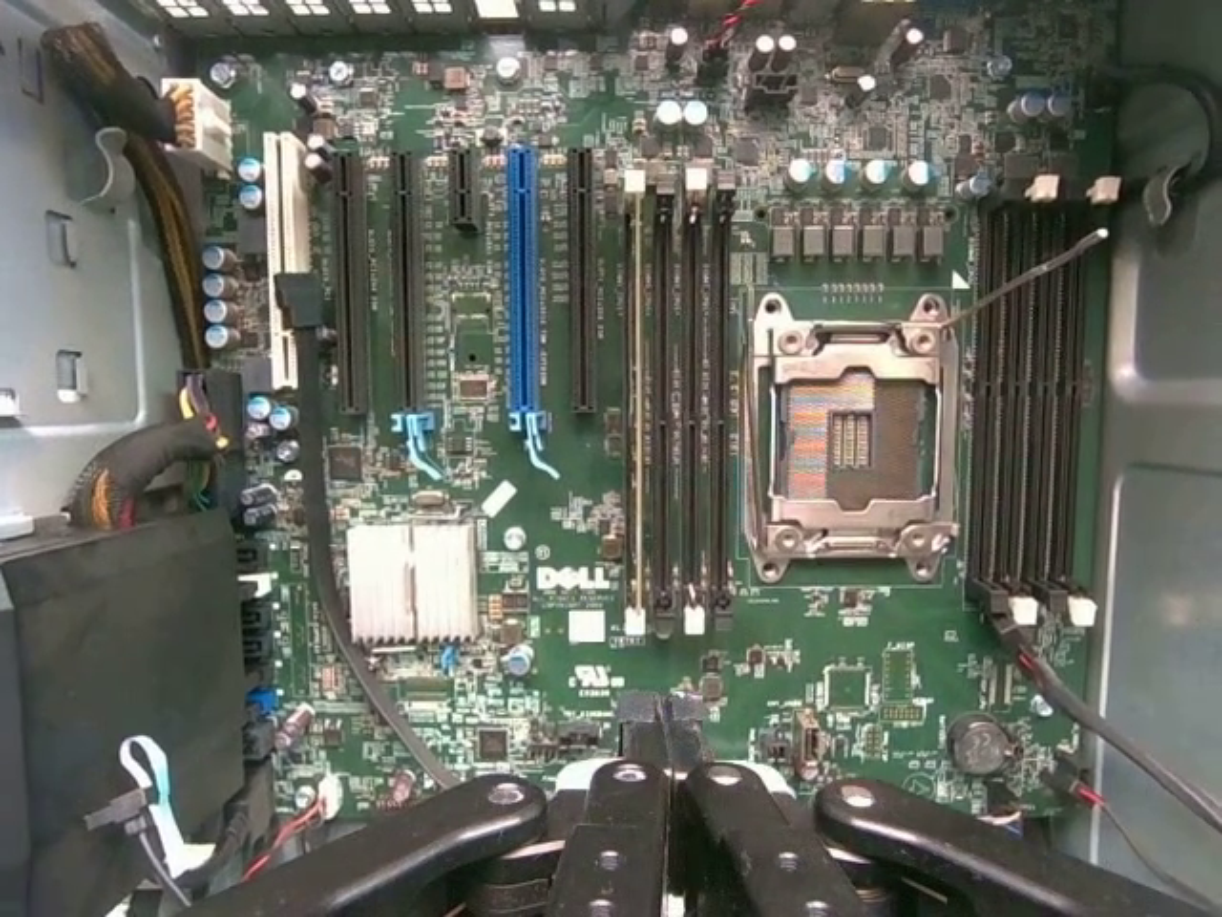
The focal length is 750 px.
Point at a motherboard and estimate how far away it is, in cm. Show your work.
Location: (676, 434)
Edge pixels: (249, 414), (1099, 407)
Size in pixels = √((1099 − 249)² + (414 − 407)²) = 850 px
True size ≈ 30.5 cm
Depth = focal length × true size ÷ size in pixels = 750 × 30.5 ÷ 850 = 26.9 cm
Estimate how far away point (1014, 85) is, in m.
0.261
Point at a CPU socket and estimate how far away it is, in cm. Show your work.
Location: (850, 411)
Edge pixels: (851, 321), (851, 558)
Size in pixels = 558 − 321 = 237 px
True size ≈ 8.4 cm
Depth = focal length × true size ÷ size in pixels = 750 × 8.4 ÷ 237 = 26.6 cm
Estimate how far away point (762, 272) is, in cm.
26.7
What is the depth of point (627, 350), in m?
0.267
